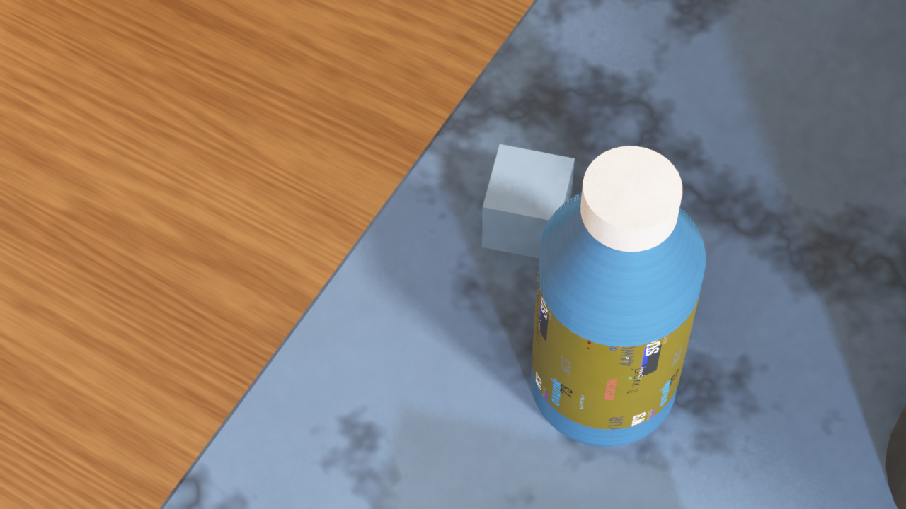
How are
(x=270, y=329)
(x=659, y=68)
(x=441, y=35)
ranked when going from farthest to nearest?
1. (x=441, y=35)
2. (x=270, y=329)
3. (x=659, y=68)

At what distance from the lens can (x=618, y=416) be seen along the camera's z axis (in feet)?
1.96

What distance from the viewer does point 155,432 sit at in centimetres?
141.3

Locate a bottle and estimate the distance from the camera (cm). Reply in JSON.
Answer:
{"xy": [616, 300], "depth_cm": 53.5}

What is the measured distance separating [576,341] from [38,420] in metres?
0.95

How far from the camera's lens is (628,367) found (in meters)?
0.56

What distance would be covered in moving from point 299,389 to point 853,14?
282mm

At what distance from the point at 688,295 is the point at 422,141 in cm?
102.6

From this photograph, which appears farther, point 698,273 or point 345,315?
point 345,315

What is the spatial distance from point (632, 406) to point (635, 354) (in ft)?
0.13

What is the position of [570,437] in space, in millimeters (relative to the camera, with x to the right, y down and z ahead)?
(42, 66, 619)

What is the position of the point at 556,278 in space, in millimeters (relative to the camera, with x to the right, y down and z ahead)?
(33, 8, 544)

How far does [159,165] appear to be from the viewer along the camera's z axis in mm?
1547

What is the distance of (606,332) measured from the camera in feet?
1.79

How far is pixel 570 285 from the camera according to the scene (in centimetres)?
54.0

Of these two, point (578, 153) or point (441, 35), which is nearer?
point (578, 153)

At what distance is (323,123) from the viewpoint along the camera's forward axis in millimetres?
1569

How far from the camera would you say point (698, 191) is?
673mm
